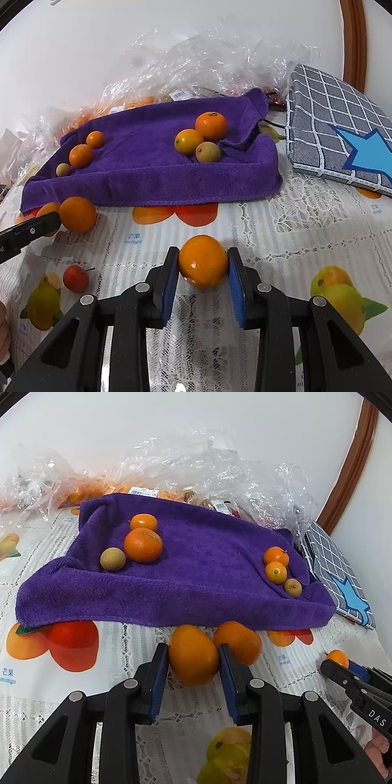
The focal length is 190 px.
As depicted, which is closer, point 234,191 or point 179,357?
point 179,357

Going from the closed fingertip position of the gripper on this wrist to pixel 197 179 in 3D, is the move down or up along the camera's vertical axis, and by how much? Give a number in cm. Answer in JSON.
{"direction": "up", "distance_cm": 5.6}

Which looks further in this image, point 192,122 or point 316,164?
point 192,122

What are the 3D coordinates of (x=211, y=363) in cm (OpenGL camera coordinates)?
(0.8, -9.9, -7.6)

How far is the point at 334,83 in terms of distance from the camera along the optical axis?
251 millimetres

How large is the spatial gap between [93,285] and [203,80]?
1.265ft

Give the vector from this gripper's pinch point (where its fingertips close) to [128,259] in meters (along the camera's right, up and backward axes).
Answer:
(-0.062, -0.009, -0.013)

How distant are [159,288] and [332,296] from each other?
118 mm

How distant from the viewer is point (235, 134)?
0.791 ft

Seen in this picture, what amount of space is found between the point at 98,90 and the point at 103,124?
20.6cm

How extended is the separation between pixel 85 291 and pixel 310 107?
363mm

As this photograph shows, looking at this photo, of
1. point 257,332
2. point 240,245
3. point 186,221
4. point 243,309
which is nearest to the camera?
point 243,309

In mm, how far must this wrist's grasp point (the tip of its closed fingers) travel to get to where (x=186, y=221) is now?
42

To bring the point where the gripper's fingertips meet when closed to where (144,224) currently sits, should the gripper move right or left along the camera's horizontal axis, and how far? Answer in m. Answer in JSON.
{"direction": "left", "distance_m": 0.053}

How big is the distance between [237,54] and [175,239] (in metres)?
0.343

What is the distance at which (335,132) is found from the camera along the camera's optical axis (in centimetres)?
19.9

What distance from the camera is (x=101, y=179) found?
0.168 meters

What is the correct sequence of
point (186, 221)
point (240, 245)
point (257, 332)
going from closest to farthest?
point (257, 332) < point (240, 245) < point (186, 221)

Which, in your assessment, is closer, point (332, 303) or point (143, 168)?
point (332, 303)

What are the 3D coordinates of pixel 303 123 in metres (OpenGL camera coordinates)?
(0.152, 0.105, -0.218)

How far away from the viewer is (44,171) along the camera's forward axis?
0.229 metres

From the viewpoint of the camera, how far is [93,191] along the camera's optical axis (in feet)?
0.584

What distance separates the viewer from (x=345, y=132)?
0.646 ft

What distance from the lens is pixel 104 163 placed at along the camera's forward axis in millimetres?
248

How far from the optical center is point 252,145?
0.192m

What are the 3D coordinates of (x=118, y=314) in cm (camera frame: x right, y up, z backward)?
(-3.1, -4.5, -5.7)

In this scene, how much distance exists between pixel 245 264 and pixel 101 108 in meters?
0.476
